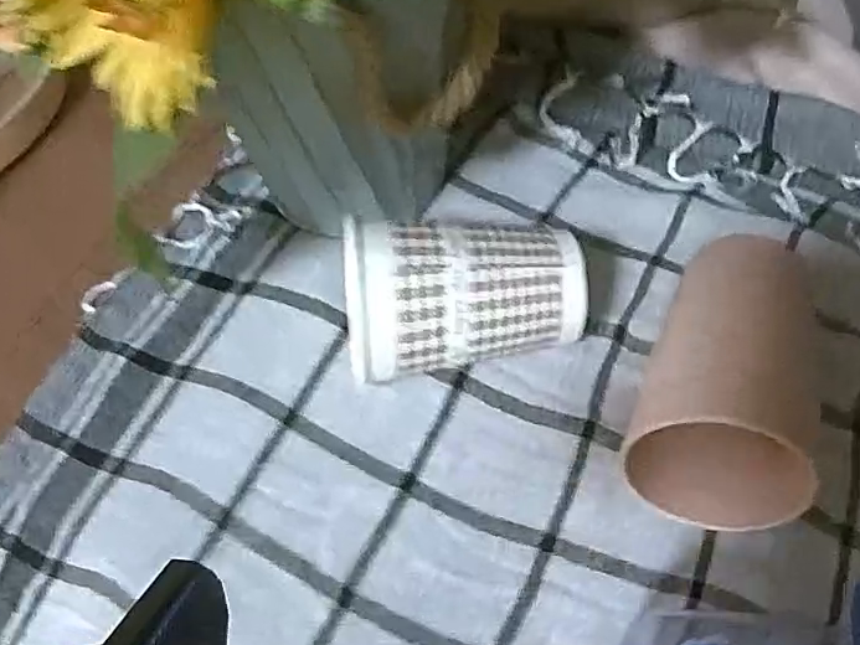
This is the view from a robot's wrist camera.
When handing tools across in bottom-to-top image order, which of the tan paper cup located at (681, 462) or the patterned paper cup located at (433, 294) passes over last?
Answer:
the patterned paper cup
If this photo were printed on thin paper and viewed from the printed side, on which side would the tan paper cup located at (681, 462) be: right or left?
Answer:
right
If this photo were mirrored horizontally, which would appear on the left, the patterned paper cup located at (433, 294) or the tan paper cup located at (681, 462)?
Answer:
the tan paper cup
